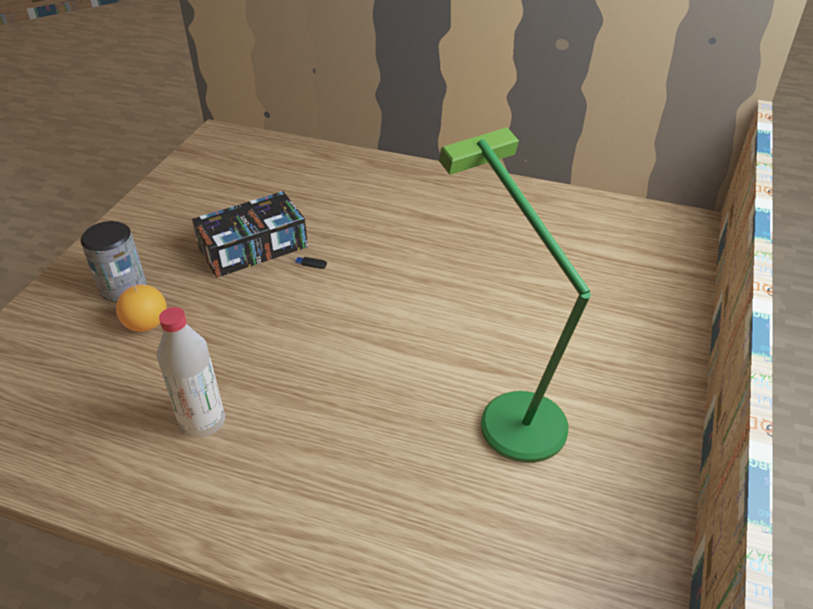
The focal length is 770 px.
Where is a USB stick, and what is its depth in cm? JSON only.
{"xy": [312, 262], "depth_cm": 127.1}
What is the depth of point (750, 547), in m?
0.654
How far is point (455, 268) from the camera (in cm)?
127.4
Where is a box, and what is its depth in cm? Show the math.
Pixel: (250, 233)
Endpoints: (200, 249), (304, 217)
Size in pixels = √((304 − 200)² + (249 − 217)²) = 109 px
Real size ≈ 17.7 cm
Distance = focal length × real size / size in pixels = 770 × 17.7 / 109 = 125.0 cm
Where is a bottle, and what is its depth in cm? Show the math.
Pixel: (189, 376)
Endpoints: (163, 379), (211, 364)
Size in pixels = √((211 − 163)² + (379 − 364)²) = 50 px
Real size ≈ 6.0 cm
Distance = focal length × real size / size in pixels = 770 × 6.0 / 50 = 92.4 cm
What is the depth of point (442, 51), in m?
1.366
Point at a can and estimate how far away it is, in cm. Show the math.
Pixel: (113, 258)
Endpoints: (90, 268), (137, 251)
Size in pixels = √((137 − 90)² + (268 − 251)²) = 50 px
Real size ≈ 7.3 cm
Distance = focal length × real size / size in pixels = 770 × 7.3 / 50 = 112.4 cm
